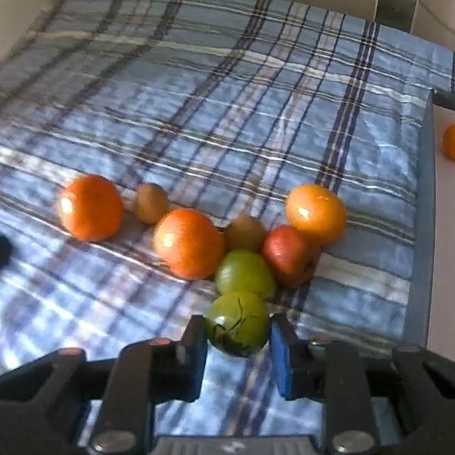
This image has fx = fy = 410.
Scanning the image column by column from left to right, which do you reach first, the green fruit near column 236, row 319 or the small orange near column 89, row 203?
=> the small orange
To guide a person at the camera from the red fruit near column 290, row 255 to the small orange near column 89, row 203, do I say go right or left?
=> left
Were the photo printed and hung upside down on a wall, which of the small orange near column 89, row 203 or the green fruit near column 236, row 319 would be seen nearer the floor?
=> the small orange
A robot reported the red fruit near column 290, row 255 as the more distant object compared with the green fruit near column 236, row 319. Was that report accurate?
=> yes
